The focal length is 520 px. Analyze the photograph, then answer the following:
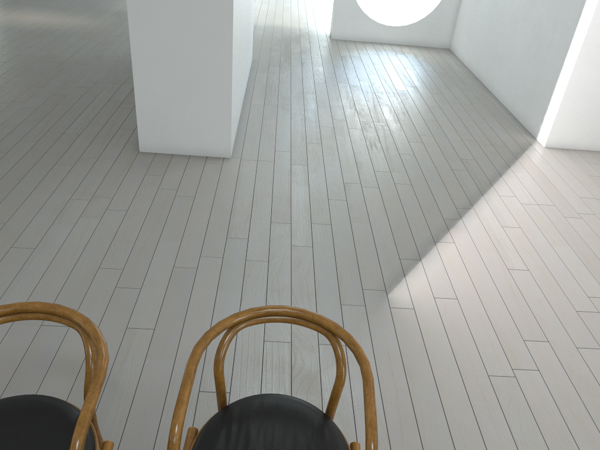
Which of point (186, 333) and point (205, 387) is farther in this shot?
point (186, 333)

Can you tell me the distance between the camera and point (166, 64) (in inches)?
144

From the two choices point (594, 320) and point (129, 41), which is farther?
point (129, 41)

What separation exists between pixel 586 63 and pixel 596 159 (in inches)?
33.9

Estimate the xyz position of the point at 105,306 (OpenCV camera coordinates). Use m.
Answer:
(-0.97, 0.48, 2.58)

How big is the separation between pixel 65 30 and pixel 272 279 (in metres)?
5.49

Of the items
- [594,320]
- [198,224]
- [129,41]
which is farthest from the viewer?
[129,41]

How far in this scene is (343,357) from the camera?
1.57 meters

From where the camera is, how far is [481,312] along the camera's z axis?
2778 mm

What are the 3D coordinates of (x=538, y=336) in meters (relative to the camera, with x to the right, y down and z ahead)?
(1.22, 0.65, 2.66)

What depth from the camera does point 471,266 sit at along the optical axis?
123 inches

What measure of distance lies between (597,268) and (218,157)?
2.73 metres

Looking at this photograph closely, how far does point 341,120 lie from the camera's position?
490 cm

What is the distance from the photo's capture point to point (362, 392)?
89.3 inches

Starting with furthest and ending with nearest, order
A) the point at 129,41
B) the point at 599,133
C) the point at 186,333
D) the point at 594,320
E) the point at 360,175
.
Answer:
the point at 129,41
the point at 599,133
the point at 360,175
the point at 594,320
the point at 186,333

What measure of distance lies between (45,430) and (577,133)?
15.6 ft

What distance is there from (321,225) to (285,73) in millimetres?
3115

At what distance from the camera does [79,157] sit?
3.86 meters

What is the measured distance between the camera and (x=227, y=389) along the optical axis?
222cm

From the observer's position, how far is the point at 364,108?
17.1ft

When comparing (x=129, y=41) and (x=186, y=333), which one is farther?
(x=129, y=41)

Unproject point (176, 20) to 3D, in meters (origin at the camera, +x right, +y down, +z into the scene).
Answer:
(-0.83, -1.27, 3.50)

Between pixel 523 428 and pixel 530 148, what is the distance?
10.4 ft
